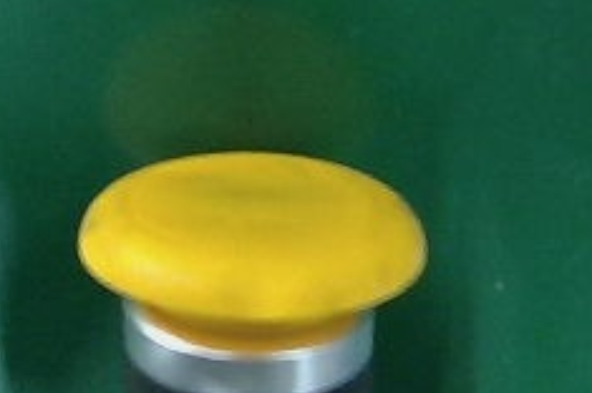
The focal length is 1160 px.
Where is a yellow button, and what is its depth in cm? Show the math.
Pixel: (248, 250)
Edge pixels: (81, 249), (424, 249)
Size in the image = 424 - 81 = 343 px
Real size ≈ 4.2 cm
Depth = focal length · real size / size in the image = 1160 · 4.2 / 343 = 14.2 cm
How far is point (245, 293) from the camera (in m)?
0.132
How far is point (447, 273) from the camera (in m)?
0.155
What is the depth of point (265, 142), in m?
0.151
